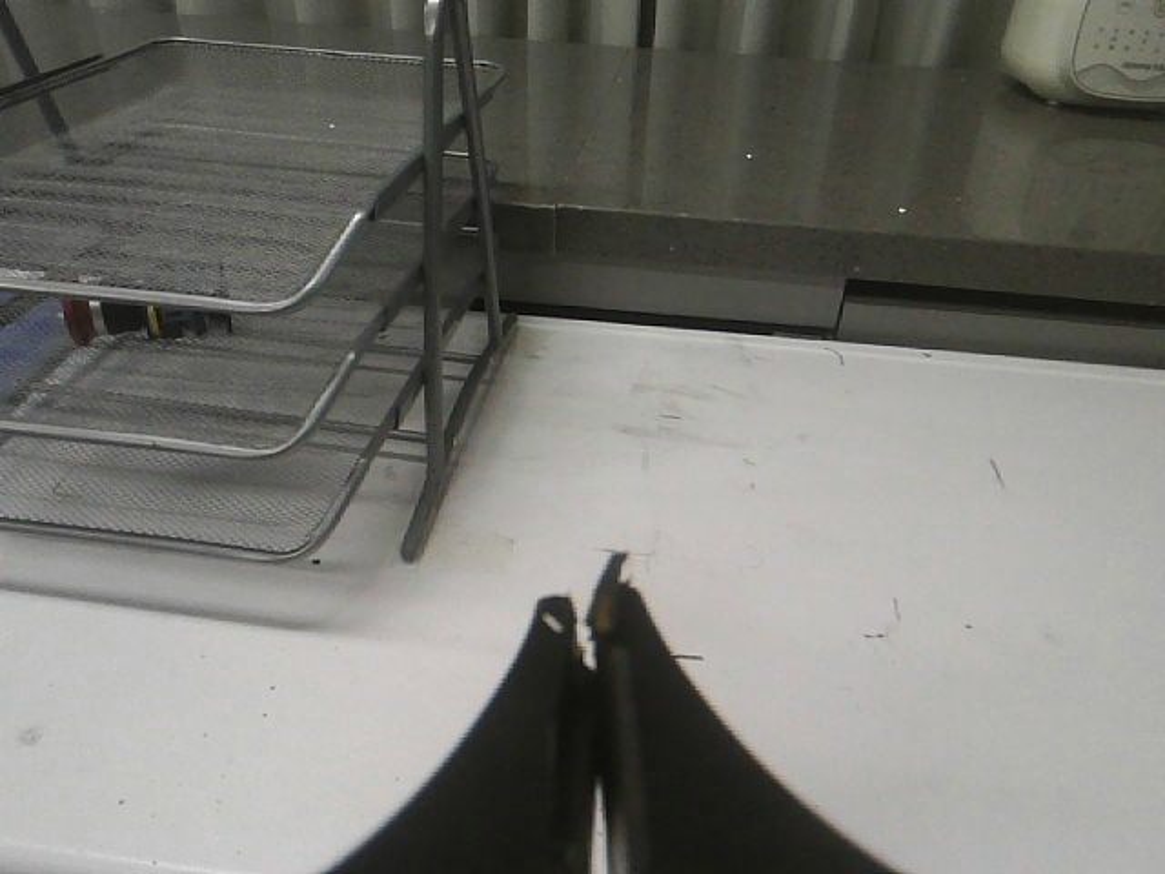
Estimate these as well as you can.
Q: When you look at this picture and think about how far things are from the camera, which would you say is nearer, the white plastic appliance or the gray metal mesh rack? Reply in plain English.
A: Of the white plastic appliance and the gray metal mesh rack, the one in front from the camera's view is the gray metal mesh rack.
